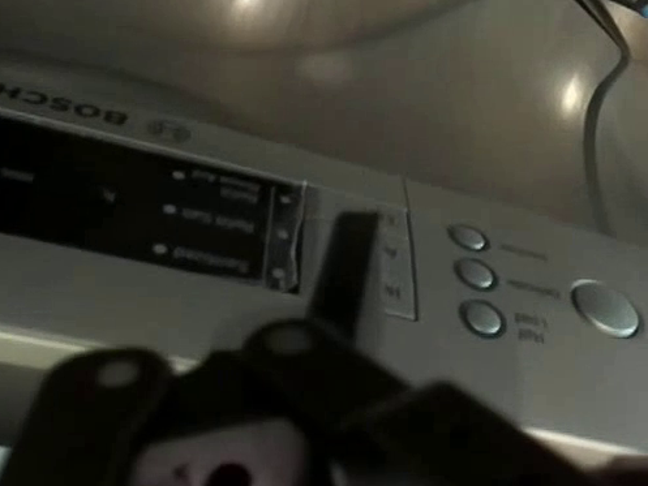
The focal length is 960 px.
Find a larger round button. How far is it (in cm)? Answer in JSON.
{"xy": [605, 309], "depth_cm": 27.1}
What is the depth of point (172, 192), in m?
0.244
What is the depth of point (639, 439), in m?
0.236
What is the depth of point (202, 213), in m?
0.241
